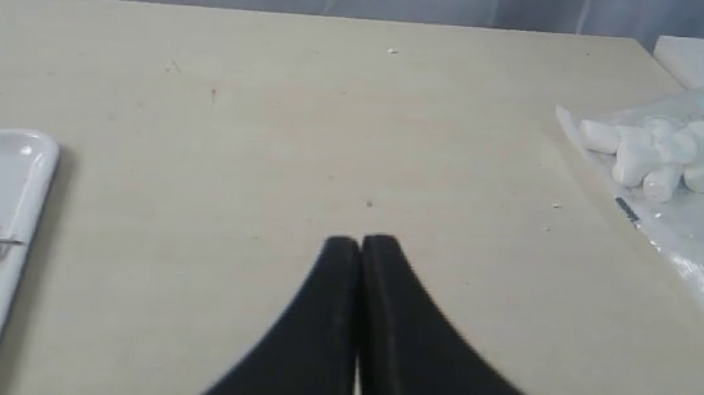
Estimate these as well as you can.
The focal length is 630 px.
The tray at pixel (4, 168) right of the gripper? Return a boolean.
False
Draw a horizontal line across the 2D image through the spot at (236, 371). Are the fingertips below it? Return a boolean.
False.
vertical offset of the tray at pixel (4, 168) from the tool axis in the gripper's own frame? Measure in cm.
Down 10.5 centimetres.
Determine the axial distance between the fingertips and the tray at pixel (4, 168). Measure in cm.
Roughly 27.5 centimetres.
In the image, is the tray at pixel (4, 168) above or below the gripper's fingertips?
Above.
